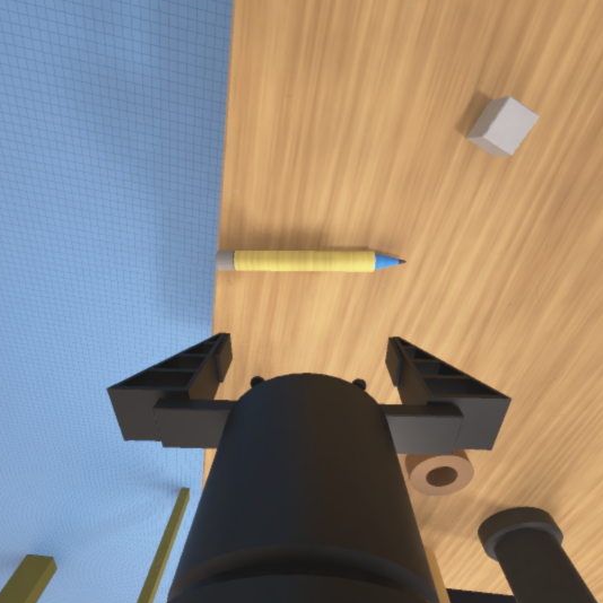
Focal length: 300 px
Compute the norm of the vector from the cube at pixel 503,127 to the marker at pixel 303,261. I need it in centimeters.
13.9cm
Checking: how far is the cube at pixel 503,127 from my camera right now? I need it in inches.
6.7in
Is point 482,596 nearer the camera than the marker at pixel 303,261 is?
No
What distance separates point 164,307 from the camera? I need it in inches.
40.7in
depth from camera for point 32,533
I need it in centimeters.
164.5cm
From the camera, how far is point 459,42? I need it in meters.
0.172m
